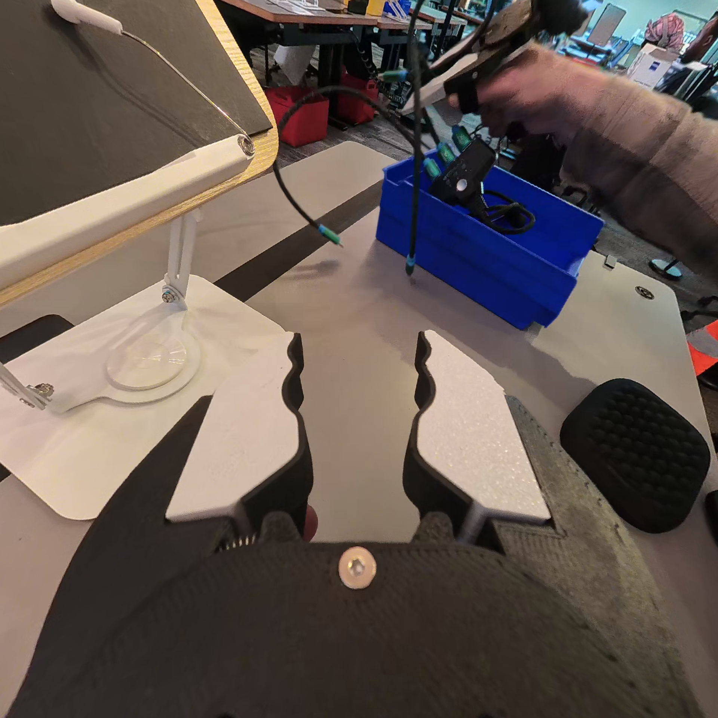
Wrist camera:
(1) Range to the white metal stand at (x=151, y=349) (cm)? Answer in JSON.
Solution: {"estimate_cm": 28.1}
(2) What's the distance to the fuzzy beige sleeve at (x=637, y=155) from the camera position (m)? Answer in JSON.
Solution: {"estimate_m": 0.320}
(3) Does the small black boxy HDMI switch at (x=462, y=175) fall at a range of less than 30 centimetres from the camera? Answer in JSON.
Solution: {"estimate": false}
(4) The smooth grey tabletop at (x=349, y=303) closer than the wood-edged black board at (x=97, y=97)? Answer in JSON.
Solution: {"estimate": false}
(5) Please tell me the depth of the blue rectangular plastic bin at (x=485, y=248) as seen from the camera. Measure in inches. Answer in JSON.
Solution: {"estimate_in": 14.8}
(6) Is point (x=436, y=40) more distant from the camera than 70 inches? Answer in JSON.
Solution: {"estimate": true}
